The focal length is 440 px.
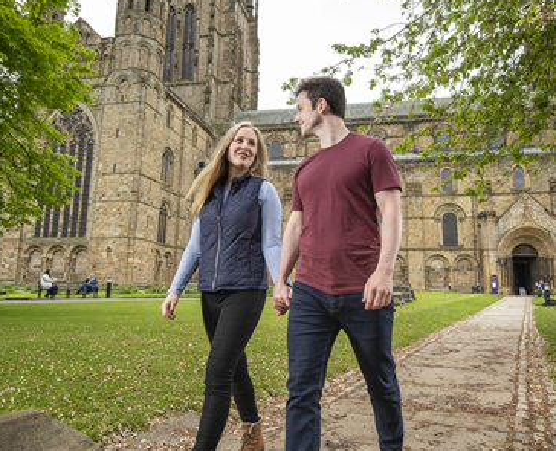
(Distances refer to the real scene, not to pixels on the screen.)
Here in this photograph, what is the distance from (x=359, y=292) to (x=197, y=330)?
7.78 metres

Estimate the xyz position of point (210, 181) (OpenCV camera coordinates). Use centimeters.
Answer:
(-43, -29, 288)

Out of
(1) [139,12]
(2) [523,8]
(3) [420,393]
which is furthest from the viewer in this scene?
(1) [139,12]

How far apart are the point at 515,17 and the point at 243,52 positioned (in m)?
45.6

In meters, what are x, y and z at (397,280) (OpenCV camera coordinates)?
(9.35, 4.23, 33.88)

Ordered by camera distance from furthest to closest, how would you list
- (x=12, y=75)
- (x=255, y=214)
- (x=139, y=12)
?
(x=139, y=12) → (x=12, y=75) → (x=255, y=214)

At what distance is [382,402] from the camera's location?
2.30 meters

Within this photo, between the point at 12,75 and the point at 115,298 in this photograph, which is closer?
the point at 12,75

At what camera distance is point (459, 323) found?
1209cm

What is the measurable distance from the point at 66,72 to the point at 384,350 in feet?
41.0

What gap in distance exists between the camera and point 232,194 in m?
2.83

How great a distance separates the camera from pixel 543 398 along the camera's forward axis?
4.40 m

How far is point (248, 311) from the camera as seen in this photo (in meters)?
2.55

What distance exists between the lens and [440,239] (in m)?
33.2

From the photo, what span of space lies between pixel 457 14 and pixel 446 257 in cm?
2921

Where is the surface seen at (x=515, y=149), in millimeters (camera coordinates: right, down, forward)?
(4114, -1322, 7388)

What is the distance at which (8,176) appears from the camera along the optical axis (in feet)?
35.8

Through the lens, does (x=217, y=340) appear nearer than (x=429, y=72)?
Yes

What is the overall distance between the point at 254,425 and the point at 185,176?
115ft

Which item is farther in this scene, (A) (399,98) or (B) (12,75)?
(B) (12,75)

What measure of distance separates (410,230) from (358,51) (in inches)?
1096

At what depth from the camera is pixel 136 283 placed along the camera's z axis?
29.8 m

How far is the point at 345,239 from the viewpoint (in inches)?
88.0
